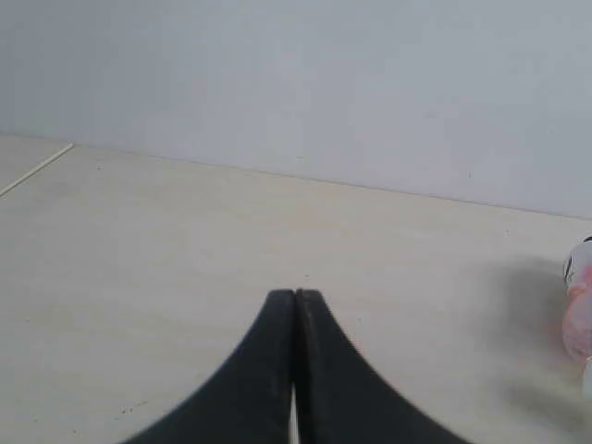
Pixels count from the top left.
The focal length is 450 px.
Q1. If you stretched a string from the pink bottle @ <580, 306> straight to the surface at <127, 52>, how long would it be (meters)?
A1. 0.613

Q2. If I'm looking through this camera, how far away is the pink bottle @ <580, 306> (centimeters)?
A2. 40.8

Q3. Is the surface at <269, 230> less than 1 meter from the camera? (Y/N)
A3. Y.

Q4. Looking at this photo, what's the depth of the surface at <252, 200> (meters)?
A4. 0.615

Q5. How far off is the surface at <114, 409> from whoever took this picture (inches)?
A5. 12.5

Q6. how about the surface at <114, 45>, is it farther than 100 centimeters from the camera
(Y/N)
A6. N.

